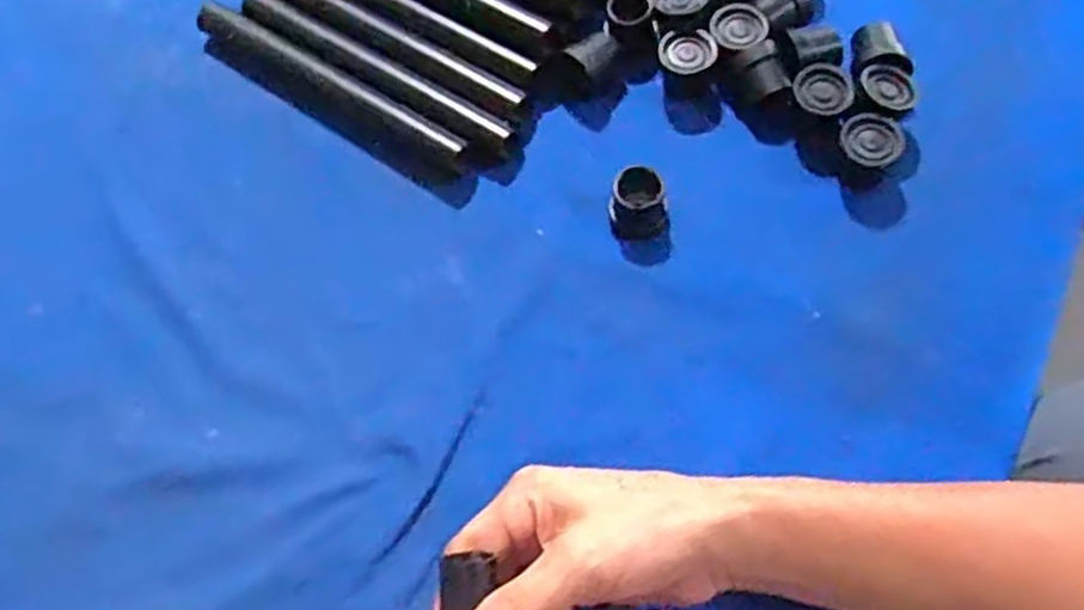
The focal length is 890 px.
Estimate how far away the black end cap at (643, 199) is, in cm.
52.2
